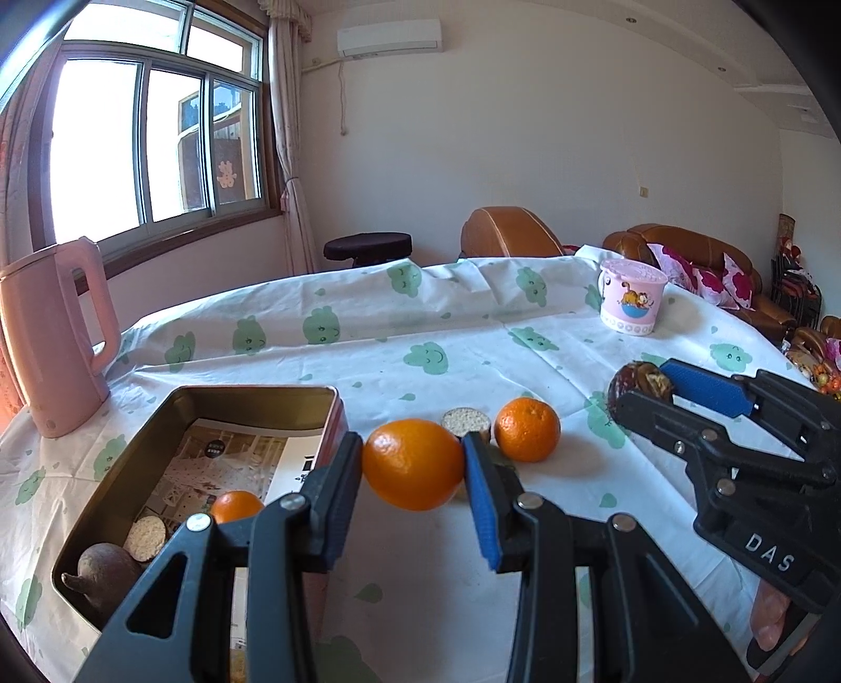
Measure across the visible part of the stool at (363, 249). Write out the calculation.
Actual size ~ 57.7 cm
Opposite edges: (323, 254), (412, 244)
Size in the image = sqrt((412 - 323)**2 + (254 - 244)**2) = 90 px
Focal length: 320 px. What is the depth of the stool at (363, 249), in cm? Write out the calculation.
Depth = focal length * actual size / size in the image = 320 * 57.7 / 90 = 205.2 cm
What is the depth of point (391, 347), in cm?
35.1
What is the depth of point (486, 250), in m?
1.459
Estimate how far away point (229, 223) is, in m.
1.462
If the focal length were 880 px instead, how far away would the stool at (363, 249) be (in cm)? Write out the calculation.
Depth = focal length * actual size / size in the image = 880 * 57.7 / 90 = 564.2 cm
